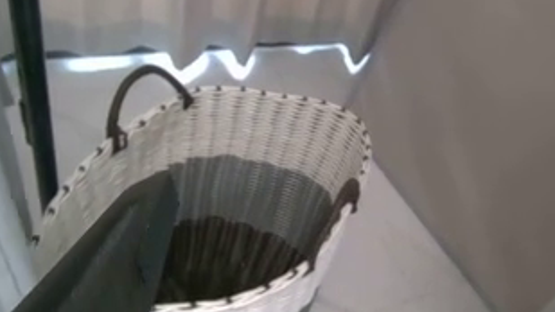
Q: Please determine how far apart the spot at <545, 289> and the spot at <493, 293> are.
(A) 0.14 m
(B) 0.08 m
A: A
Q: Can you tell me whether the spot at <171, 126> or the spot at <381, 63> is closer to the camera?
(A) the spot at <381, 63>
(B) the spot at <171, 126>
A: B
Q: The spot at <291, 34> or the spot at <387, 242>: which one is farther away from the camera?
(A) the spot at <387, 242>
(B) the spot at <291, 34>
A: B
